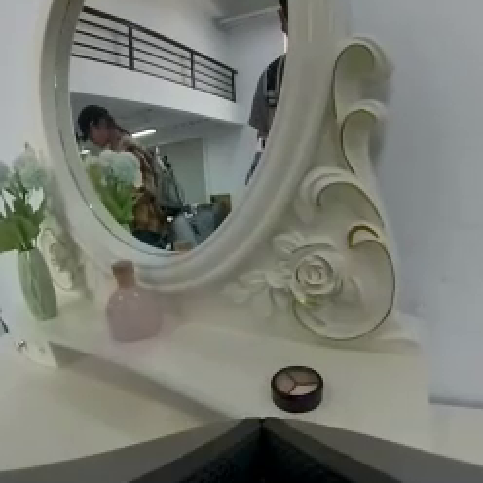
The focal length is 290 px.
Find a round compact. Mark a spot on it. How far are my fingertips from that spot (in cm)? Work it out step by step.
Where the fingertips would meet: pixel (248, 405), depth ≈ 10.7 cm
Round compact: pixel (297, 388), depth ≈ 25.7 cm
Forward = object depth − fingertip depth = 25.7 − 10.7 = 15.0 cm
Right of the fingertips ≈ 3.5 cm
Down from the fingertips ≈ 5.8 cm
Straight-line distance = √(forward² + right² + down²) = √(15.0² + 3.5² + 5.8²) = 16.5 cm
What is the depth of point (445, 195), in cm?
28.7
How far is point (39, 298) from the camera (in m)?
0.43
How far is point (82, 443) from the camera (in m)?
0.31
